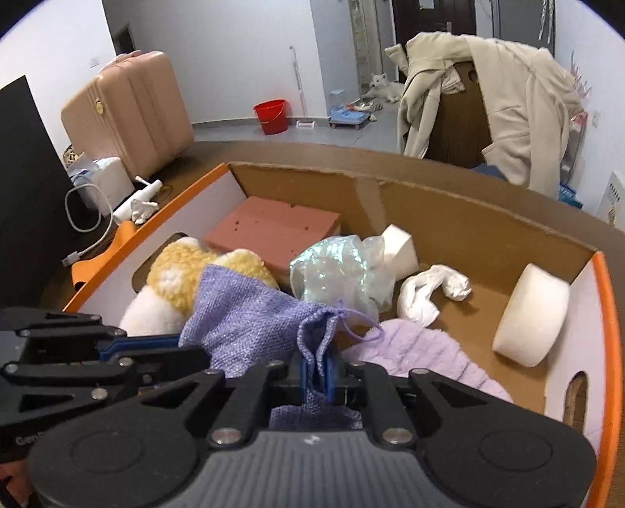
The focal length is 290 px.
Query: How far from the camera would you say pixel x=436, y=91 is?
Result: 24.6 inches
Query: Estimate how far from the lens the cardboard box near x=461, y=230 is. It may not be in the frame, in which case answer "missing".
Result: 7.3 inches
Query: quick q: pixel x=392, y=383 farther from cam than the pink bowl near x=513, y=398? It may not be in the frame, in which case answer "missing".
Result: missing
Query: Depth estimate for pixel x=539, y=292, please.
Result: 5.1 inches
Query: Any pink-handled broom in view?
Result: no
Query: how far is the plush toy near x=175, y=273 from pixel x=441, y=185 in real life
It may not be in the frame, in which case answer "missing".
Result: 11.6 inches
